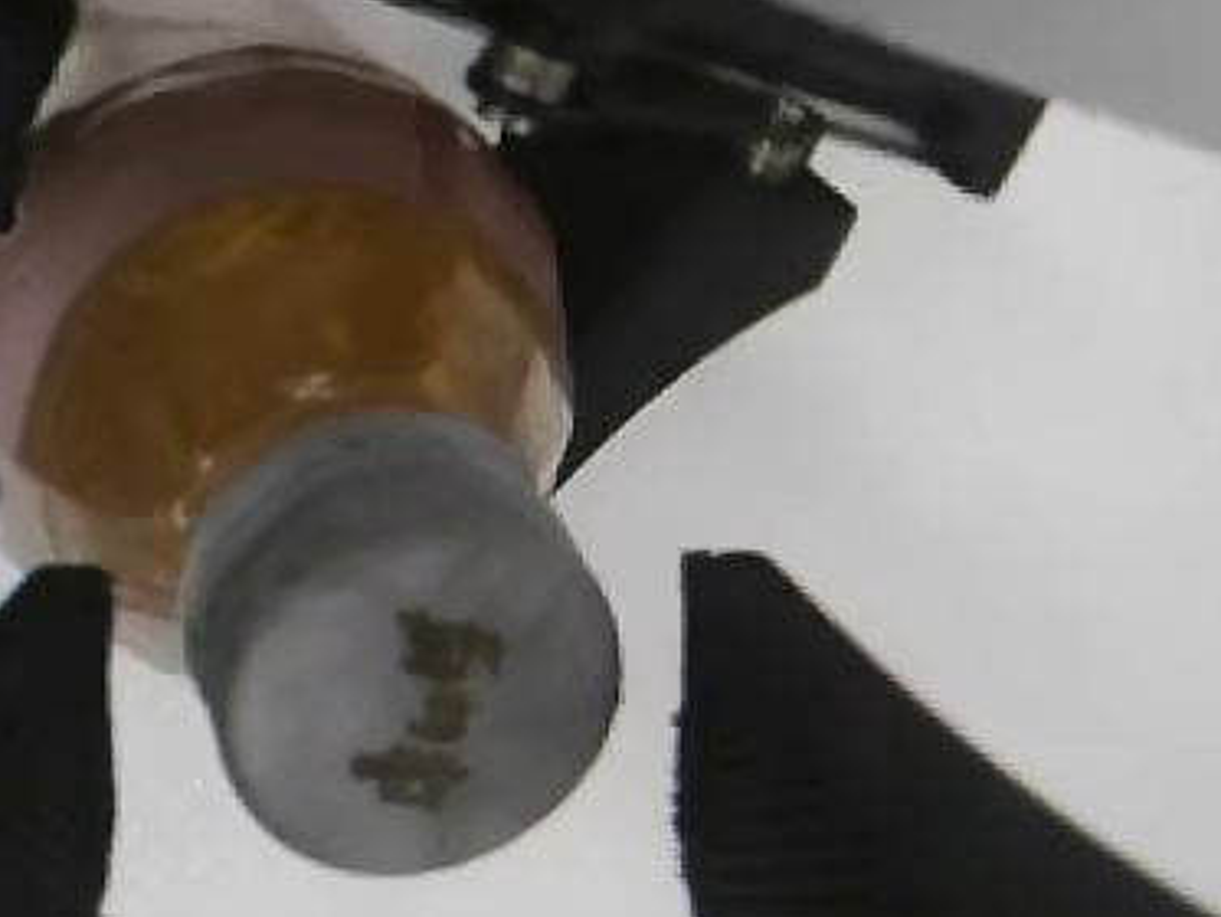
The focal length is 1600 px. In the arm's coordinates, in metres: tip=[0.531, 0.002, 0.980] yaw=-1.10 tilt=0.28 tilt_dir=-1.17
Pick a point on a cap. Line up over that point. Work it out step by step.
Cap: at (400, 679)
Spot straight below the gripper: (408, 689)
Error right in the picture ≈ -0.004 m
Error up in the picture ≈ 0.010 m
Picture right, in the arm's axes = (cos(yaw), sin(yaw)) = (cos(-1.10), sin(-1.10)) = (0.454, -0.891)
Picture up, in the arm's axes = (-sin(yaw), cos(yaw)) = (0.891, 0.454)
Move = error right × picture right + error up × picture up = -0.004 × (0.454, -0.891) + 0.010 × (0.891, 0.454) = (0.007, 0.008) m
Goal = tip + move = (0.531, 0.002) + (0.007, 0.008) = (0.538, 0.010) m
Distance to move = √(0.007² + 0.008²) = 0.011 m
Lined up to begin with (within 0.02 m)? 0.011 < 0.02, so yes
